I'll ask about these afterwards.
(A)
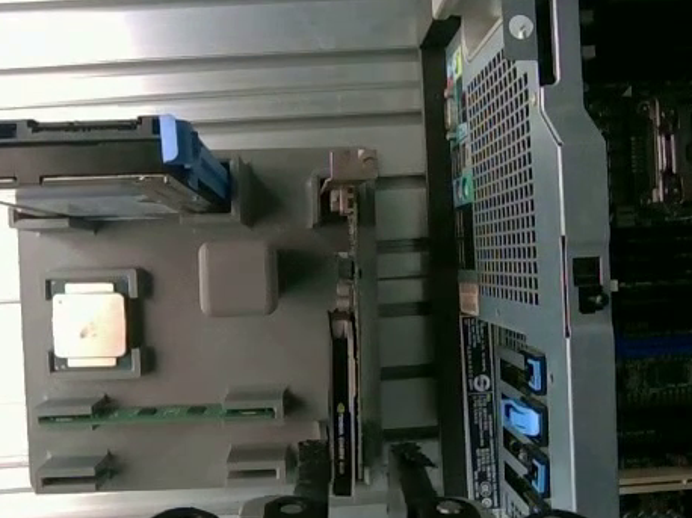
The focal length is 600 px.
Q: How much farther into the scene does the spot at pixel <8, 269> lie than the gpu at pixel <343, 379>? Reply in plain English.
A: The gap is 7 cm.
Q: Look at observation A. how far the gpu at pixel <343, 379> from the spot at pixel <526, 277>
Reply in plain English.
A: 10 cm or so.
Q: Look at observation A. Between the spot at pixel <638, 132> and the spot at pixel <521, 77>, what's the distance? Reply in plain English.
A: Roughly 16 cm in a straight line.
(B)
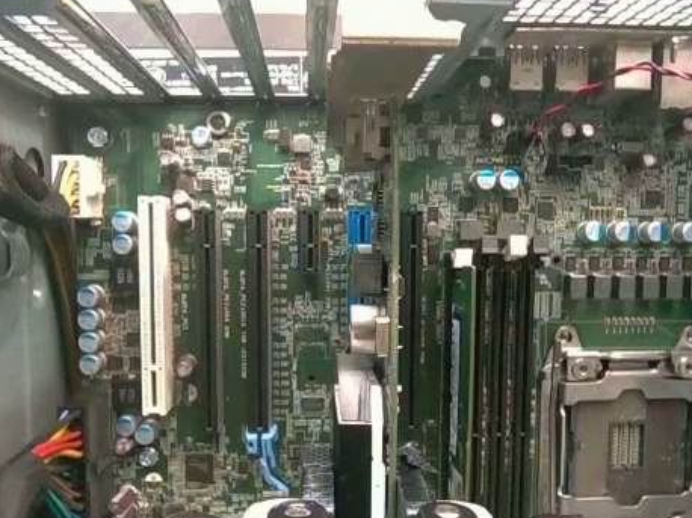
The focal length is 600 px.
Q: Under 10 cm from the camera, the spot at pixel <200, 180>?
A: no
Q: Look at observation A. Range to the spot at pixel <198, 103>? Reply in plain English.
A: Its depth is about 37 cm.
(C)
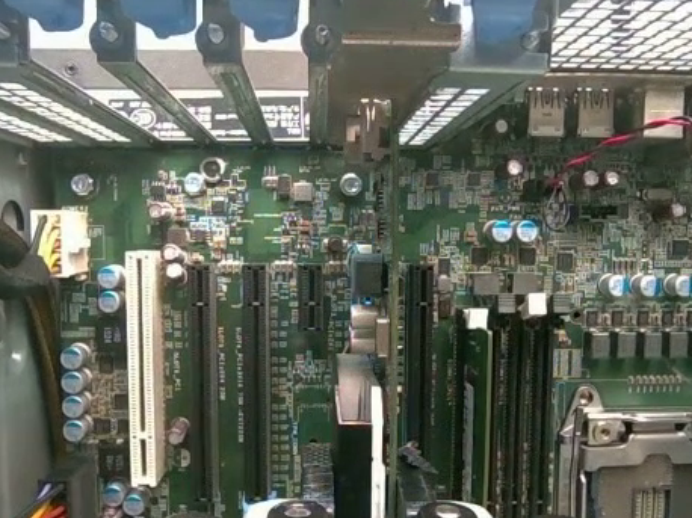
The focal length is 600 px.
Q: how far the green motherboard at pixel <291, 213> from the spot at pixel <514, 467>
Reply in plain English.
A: I'd say 13 cm.
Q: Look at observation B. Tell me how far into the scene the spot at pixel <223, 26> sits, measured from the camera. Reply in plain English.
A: The camera is 16 cm from the spot at pixel <223, 26>.
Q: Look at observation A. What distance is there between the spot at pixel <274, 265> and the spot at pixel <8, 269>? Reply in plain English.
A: Straight line: 22 cm.
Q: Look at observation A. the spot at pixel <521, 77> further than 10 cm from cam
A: yes
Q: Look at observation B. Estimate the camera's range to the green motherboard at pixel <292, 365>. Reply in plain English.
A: The camera is 25 cm from the green motherboard at pixel <292, 365>.
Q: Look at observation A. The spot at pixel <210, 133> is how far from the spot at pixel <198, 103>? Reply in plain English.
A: Approximately 2 cm.
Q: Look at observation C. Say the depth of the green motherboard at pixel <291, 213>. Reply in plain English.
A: That's 22 cm.
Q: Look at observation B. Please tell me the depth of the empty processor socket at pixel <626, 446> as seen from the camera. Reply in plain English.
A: About 25 cm from the camera.
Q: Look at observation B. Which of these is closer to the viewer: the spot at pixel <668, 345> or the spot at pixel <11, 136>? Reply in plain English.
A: The spot at pixel <11, 136> is nearer.
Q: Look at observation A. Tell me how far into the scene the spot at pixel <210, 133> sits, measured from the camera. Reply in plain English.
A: About 37 cm.
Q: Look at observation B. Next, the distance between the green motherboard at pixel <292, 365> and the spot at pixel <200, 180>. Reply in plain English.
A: Around 8 cm, point to point.
